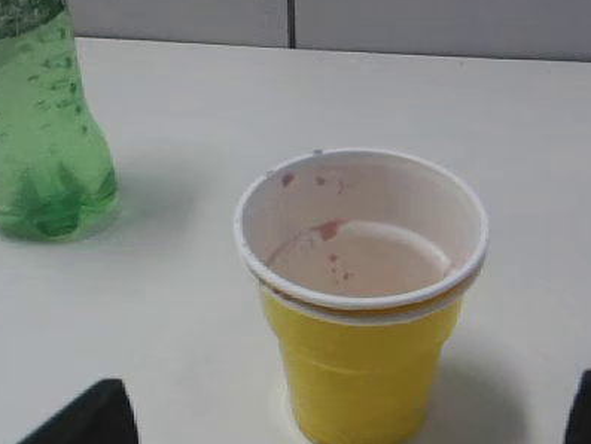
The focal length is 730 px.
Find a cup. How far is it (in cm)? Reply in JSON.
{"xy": [362, 242], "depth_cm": 24.6}
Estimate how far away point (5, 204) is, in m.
0.308
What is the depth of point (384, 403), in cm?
22.1
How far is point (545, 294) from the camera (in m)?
0.301
